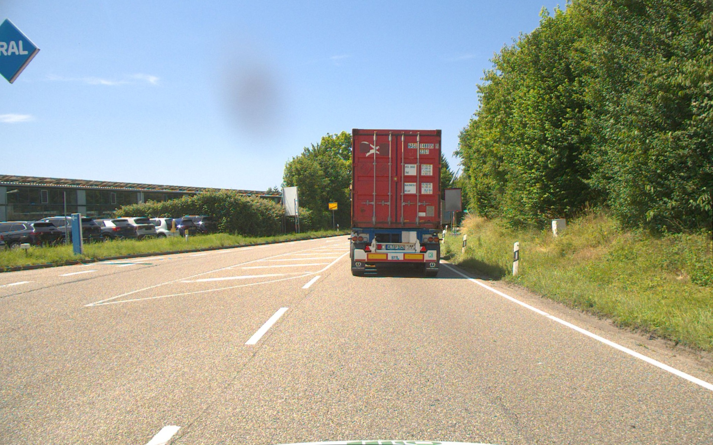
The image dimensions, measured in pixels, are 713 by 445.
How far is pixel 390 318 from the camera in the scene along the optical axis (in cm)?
952

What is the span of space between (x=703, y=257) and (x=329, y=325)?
8.20 metres

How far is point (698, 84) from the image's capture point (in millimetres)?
12200

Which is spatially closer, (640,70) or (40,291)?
(40,291)

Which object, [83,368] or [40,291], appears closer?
[83,368]

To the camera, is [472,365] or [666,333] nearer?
[472,365]

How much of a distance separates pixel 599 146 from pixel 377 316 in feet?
41.6

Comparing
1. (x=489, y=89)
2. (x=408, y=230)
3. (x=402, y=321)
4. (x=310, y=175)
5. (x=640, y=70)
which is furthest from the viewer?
(x=310, y=175)

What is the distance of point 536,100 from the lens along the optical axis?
881 inches

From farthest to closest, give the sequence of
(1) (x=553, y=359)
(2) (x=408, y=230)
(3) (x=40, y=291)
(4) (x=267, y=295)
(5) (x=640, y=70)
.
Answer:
(2) (x=408, y=230), (5) (x=640, y=70), (3) (x=40, y=291), (4) (x=267, y=295), (1) (x=553, y=359)

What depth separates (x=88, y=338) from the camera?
7.77 metres

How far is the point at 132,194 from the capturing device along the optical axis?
56.2 metres

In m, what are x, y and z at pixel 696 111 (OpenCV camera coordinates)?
(6.51, -1.99, 11.68)

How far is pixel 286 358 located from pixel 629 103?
470 inches

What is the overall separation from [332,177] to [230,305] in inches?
2389

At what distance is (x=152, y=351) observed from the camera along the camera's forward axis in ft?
23.1

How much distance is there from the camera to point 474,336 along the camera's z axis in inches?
322

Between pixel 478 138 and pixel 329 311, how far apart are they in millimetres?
30566

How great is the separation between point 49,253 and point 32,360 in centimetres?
1722

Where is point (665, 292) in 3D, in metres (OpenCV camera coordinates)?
(6.04, 1.39, 11.93)

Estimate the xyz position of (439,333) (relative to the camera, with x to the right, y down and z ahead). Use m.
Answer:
(1.05, 1.50, 8.25)

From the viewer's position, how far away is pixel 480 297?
40.3 feet

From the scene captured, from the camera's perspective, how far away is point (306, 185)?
6134 cm
